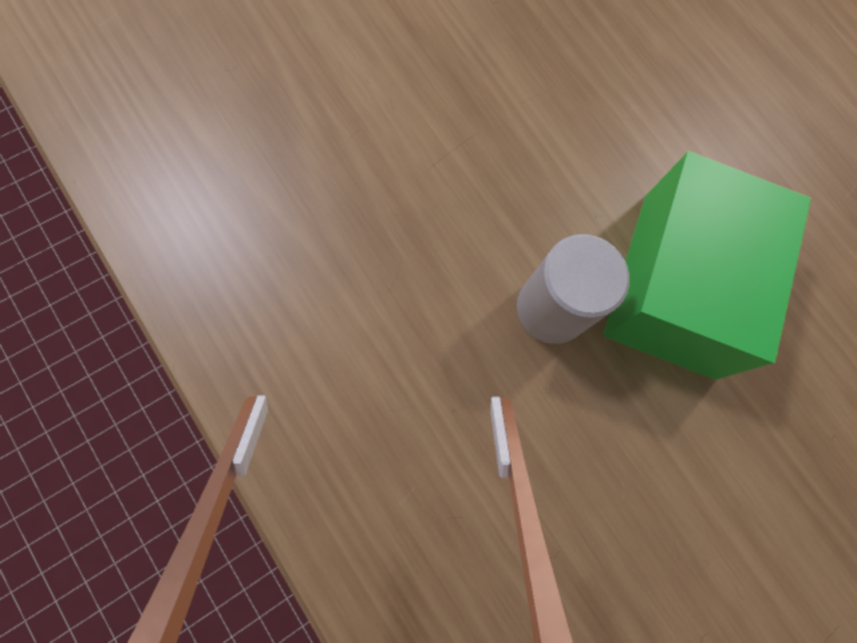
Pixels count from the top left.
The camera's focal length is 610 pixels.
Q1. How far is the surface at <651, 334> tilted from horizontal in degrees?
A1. 90 degrees

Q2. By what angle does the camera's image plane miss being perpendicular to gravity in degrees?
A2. 15 degrees

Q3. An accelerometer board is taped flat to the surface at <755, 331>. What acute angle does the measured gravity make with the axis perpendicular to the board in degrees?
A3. 0 degrees

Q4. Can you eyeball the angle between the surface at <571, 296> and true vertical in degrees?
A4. 89 degrees

